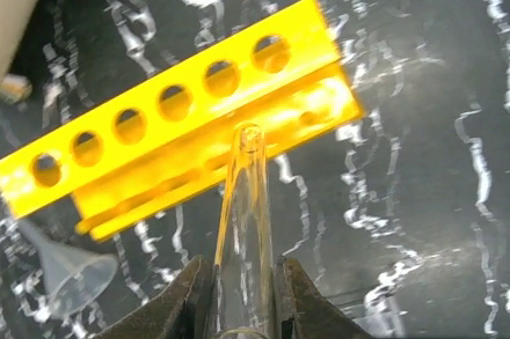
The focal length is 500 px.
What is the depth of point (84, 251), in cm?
41.0
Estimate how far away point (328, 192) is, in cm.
38.8
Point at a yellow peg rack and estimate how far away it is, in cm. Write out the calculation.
Location: (133, 157)
Edge pixels: (16, 216), (339, 55)
Apparent size = √((339 - 16)² + (216 - 55)²) = 361 px
Real size ≈ 22.6 cm
Depth = focal length × real size / apparent size = 500 × 22.6 / 361 = 31.3 cm
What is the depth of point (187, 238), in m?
0.409
